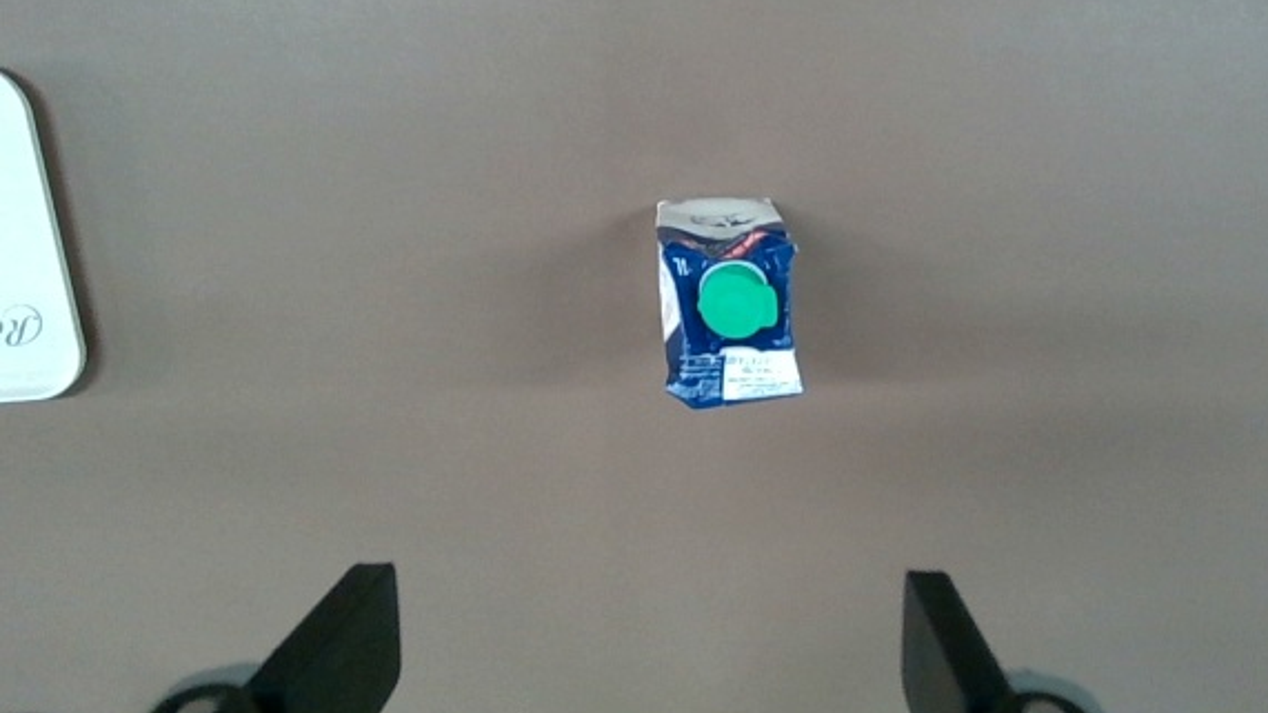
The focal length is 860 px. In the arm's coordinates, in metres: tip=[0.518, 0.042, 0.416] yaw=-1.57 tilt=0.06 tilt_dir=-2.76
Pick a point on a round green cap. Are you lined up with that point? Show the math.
Round green cap: at (738, 307)
Going straight down, the gripper lands at: (676, 326)
Error right in the image ≈ 0.027 m
Error up in the image ≈ 0.010 m
Image right, in the arm's axes = (cos(yaw), sin(yaw)) = (cos(-1.57), sin(-1.57)) = (0.001, -1.000)
Image up, in the arm's axes = (-sin(yaw), cos(yaw)) = (1.000, 0.001)
Move = error right × image right + error up × image up = 0.027 × (0.001, -1.000) + 0.010 × (1.000, 0.001) = (0.010, -0.027) m
Goal = tip + move = (0.518, 0.042) + (0.010, -0.027) = (0.528, 0.015) m
Length of the move = √(0.010² + (-0.027)²) = 0.029 m
Lined up (within 0.02 m)? 0.029 ≥ 0.02, so no
